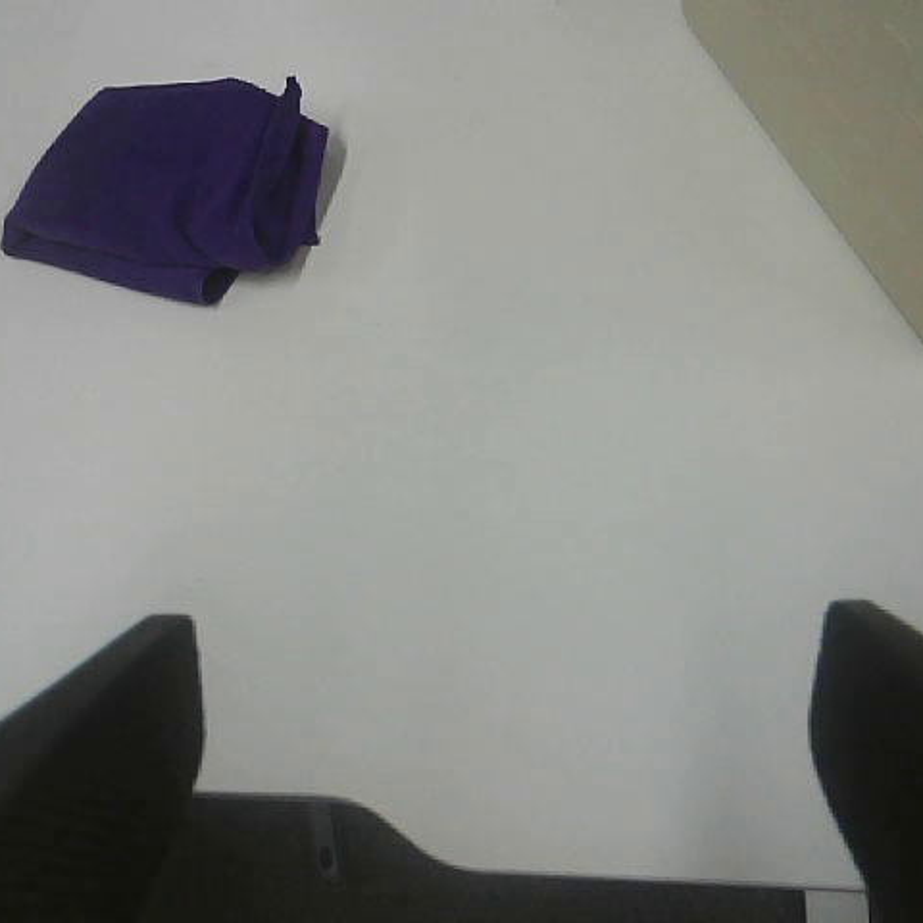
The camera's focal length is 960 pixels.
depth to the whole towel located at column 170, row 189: 55.5 cm
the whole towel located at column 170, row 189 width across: 18.3 cm
